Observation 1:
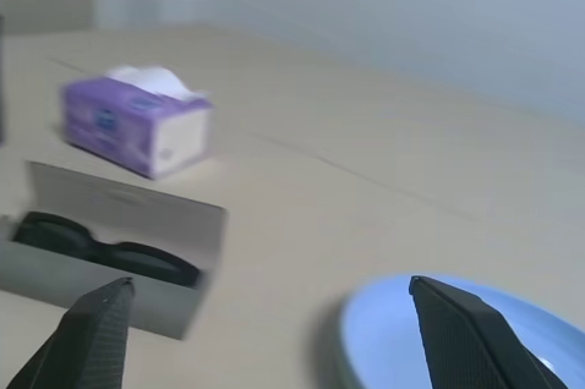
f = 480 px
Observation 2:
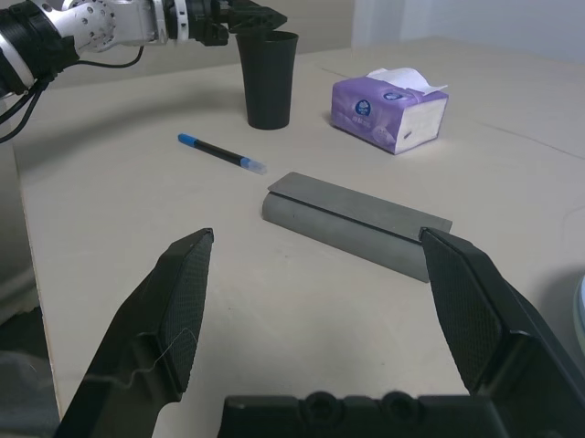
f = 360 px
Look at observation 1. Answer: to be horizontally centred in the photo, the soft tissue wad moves right.
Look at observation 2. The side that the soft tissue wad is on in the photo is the right.
